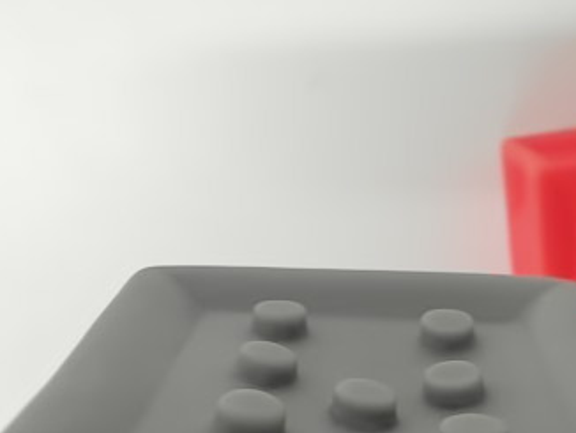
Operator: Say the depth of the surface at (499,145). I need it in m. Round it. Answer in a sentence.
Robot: The camera is 0.26 m from the surface at (499,145).
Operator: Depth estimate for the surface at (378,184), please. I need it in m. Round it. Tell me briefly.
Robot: 0.26 m or so.
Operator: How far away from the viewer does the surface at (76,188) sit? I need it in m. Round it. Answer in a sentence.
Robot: It's roughly 0.27 m from the lens.
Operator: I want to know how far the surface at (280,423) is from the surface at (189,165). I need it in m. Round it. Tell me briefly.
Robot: 0.20 m
